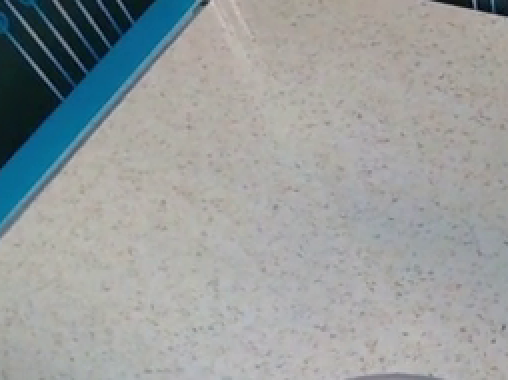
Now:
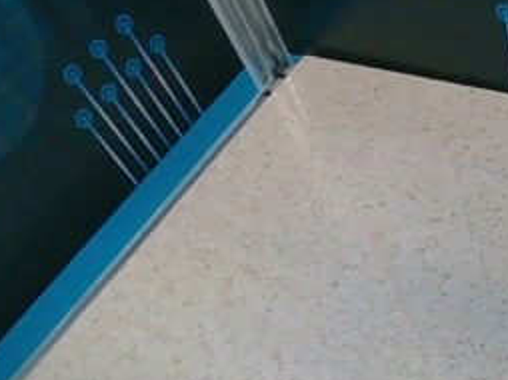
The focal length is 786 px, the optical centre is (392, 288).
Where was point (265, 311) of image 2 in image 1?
[200, 235]
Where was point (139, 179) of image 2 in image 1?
[64, 92]
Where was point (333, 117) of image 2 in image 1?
[275, 29]
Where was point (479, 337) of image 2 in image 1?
[427, 263]
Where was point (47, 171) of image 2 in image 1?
out of view
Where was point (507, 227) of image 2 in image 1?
[458, 148]
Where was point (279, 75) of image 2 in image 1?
out of view
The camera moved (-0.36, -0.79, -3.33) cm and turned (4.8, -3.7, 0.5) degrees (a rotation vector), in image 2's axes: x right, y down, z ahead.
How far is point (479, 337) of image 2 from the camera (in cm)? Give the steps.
Same point in image 1: (427, 263)
Lens distortion: small
Without the rotation = (427, 263) rotated by (-4.8, 3.7, -0.5) degrees = (478, 328)
Disparity in y = 328 - 337 = -9 px, too small to triangulate
Estimated depth ~ 58.5 cm
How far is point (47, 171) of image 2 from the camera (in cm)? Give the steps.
Same point in image 1: out of view, so can't triangulate
Estimated depth ~ 74.3 cm
